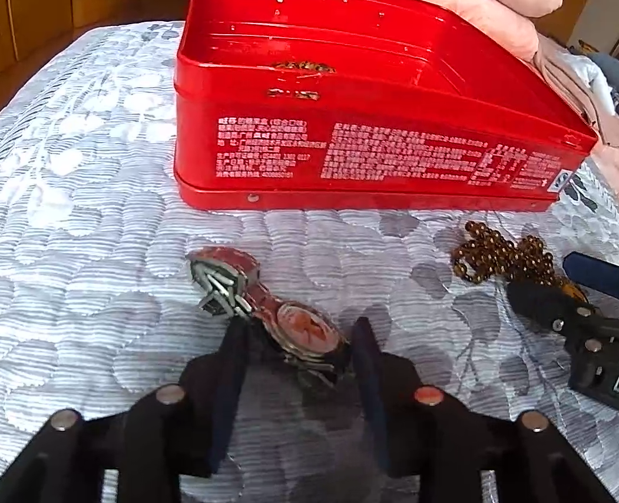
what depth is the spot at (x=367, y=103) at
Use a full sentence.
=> The estimated depth of the spot at (x=367, y=103) from the camera is 5 in.
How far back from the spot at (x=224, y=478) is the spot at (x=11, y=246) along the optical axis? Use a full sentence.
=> The additional distance from the camera to the spot at (x=11, y=246), beyond the spot at (x=224, y=478), is 1 in.
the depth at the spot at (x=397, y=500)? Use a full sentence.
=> The picture puts the spot at (x=397, y=500) at a depth of 4 in.
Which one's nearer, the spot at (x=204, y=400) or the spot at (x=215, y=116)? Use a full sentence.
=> Of the spot at (x=204, y=400) and the spot at (x=215, y=116), the camera is closer to the spot at (x=204, y=400).
